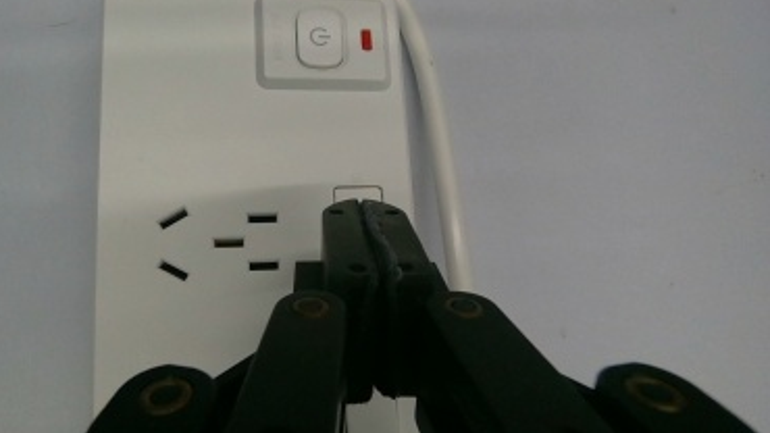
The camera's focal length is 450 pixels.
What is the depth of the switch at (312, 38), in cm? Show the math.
True span ≈ 1.3 cm
Endpoints: (296, 38), (342, 38)
Span in the image = 342 - 296 = 46 px
Distance from the camera = focal length · true span / span in the image = 450 · 1.3 / 46 = 12.7 cm
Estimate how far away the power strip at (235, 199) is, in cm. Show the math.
True span ≈ 8.3 cm
Endpoints: (100, 196), (410, 203)
Span in the image = √((410 - 100)² + (203 - 196)²) = 310 px
Distance from the camera = focal length · true span / span in the image = 450 · 8.3 / 310 = 12.0 cm
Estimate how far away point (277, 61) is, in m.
0.127
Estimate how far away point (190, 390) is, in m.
0.060
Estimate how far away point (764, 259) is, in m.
0.169
